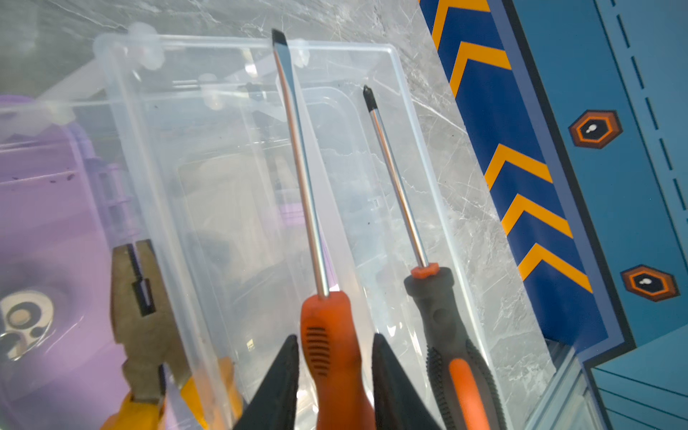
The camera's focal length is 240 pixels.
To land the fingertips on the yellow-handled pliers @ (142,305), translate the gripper 0.079 metres to the left, 0.011 metres up and 0.012 metres forward.
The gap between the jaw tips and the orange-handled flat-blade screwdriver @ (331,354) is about 0.010 metres.
